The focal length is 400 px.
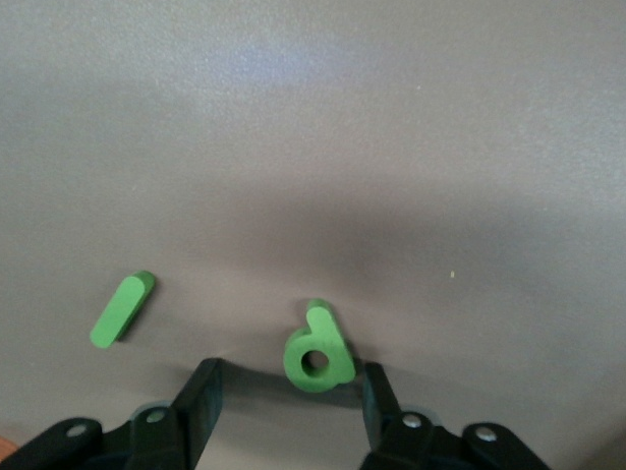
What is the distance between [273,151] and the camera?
0.441 feet

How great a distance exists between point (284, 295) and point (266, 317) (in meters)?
0.011

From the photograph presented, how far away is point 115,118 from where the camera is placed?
13.4cm

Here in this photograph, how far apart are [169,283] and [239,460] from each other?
0.267 feet

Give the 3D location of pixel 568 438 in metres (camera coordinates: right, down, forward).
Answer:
(0.104, 0.083, 0.156)

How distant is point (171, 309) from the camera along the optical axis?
5.85 inches

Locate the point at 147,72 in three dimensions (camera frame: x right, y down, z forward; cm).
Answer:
(-5.5, -5.4, 13.0)

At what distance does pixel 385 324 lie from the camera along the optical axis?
0.483ft

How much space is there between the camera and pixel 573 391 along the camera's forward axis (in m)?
0.151

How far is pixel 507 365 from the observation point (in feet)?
0.491

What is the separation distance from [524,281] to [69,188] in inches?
6.56

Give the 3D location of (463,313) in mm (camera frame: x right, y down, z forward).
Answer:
(56, 29, 145)

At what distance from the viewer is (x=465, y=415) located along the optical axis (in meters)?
0.155

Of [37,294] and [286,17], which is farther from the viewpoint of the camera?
[37,294]

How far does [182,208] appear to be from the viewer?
140 mm

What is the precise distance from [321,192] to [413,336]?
0.065 m

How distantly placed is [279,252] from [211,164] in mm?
39

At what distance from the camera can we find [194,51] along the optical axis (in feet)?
0.421

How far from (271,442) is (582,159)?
15.8 cm
